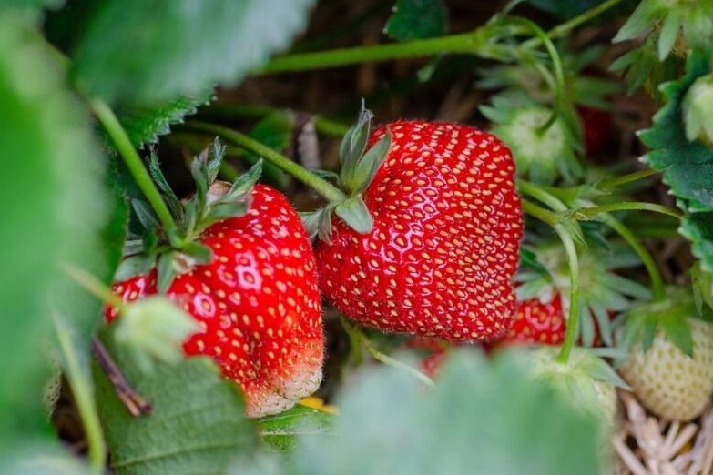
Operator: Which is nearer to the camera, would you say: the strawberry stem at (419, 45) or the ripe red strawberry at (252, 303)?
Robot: Going with the ripe red strawberry.
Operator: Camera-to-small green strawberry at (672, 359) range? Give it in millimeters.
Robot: The depth is 283 millimeters.
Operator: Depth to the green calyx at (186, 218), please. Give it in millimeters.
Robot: That's 235 millimeters.
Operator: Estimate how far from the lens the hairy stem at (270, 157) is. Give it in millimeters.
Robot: Maybe 261 millimeters.
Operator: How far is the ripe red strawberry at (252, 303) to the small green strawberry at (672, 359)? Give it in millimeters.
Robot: Roughly 93 millimeters.
